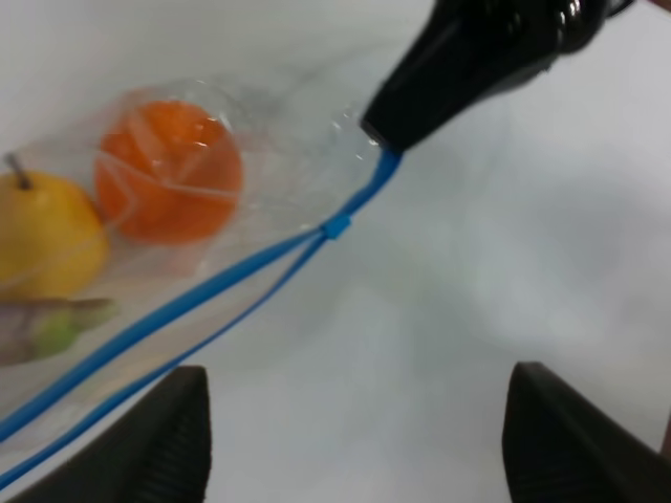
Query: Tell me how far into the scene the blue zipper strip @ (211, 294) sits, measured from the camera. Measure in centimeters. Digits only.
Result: 33.0
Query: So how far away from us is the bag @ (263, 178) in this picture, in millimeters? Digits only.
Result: 368
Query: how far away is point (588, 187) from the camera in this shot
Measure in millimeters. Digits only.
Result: 408
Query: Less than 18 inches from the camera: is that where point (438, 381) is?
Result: Yes
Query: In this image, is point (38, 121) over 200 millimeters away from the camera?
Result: Yes
